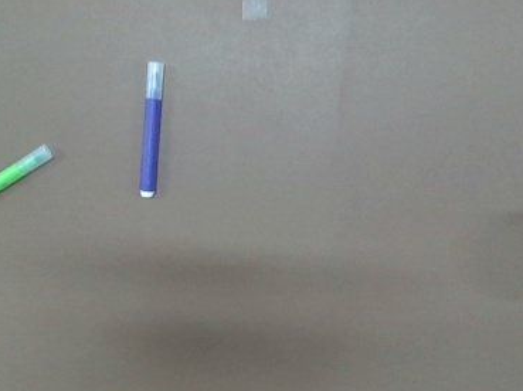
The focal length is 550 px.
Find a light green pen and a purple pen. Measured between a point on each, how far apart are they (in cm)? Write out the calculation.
Light green pen: pixel (41, 155), depth: about 54.8 cm
Purple pen: pixel (155, 67), depth: about 53.4 cm
Offset in the image plane: about 14.3 cm
Depth offset = 54.8 - 53.4 = 1.4 cm
Straight-line distance = sqrt(offset in the image plane^2 + depth offset^2) = sqrt(14.3^2 + 1.4^2) = 14.4 cm
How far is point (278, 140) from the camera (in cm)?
54.8
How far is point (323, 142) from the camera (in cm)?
54.7
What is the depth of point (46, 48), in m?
0.536
